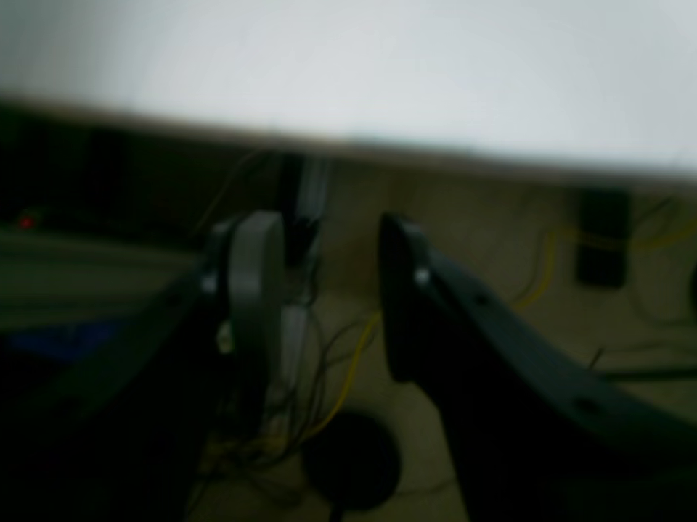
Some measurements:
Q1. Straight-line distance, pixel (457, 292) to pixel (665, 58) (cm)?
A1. About 13.3 centimetres

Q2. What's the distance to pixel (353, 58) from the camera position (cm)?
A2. About 15.7 centimetres

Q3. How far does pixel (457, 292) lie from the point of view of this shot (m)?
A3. About 0.082 metres

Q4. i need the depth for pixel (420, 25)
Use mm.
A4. About 154 millimetres

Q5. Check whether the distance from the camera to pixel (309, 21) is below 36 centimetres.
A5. Yes

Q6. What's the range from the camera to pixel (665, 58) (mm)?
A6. About 144 millimetres

